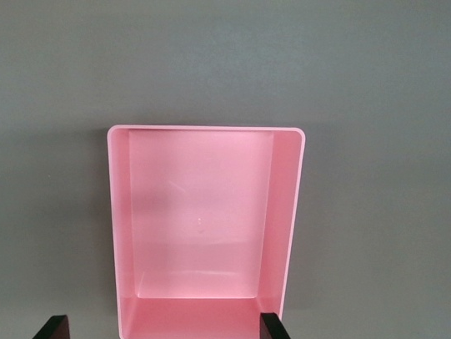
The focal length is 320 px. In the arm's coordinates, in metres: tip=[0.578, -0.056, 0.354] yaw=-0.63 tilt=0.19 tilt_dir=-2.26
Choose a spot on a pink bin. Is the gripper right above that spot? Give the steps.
Pink bin: pixel (205, 195)
Where the gripper would land: (178, 172)
Error right in the picture: about 0.041 m
Error up in the picture: about -0.039 m
Picture right, in the arm's axes = (cos(yaw), sin(yaw)) = (cos(-0.63), sin(-0.63)) = (0.808, -0.589)
Picture up, in the arm's axes = (-sin(yaw), cos(yaw)) = (0.589, 0.808)
Move = error right * picture right + error up * picture up = 0.041 * (0.808, -0.589) + (-0.039) * (0.589, 0.808) = (0.010, -0.056) m
Goal = tip + move = (0.578, -0.056) + (0.010, -0.056) = (0.588, -0.112) m
Length of the move = sqrt(0.010^2 + (-0.056)^2) = 0.057 m
Lined up (within 0.02 m)? 0.057 >= 0.02, so no
